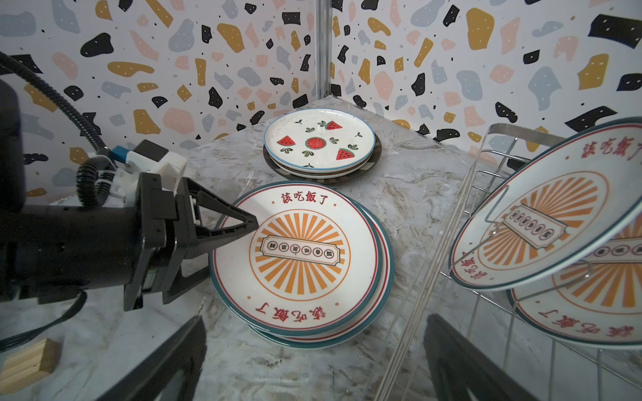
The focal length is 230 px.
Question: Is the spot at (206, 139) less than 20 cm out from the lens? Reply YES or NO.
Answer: NO

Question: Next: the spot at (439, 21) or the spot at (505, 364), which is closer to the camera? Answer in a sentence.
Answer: From the camera's viewpoint, the closer of the spot at (439, 21) and the spot at (505, 364) is the spot at (505, 364).

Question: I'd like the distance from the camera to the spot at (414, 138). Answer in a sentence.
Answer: The spot at (414, 138) has a depth from the camera of 48.8 cm.

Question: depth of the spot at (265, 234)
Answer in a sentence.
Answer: The distance from the camera to the spot at (265, 234) is 28.9 cm.

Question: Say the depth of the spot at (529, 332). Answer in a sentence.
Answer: Seen from the camera, the spot at (529, 332) lies at a depth of 22.8 cm.

